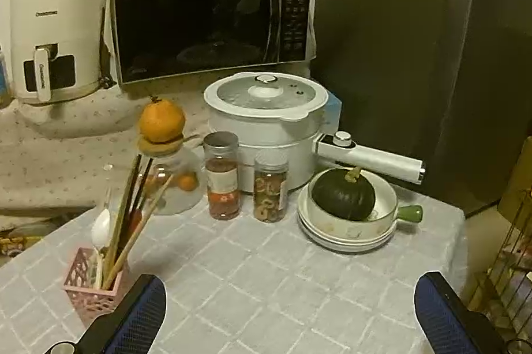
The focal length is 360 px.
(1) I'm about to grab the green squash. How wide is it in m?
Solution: I'd estimate 0.103 m.
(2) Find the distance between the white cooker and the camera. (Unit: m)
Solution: The depth is 0.585 m.
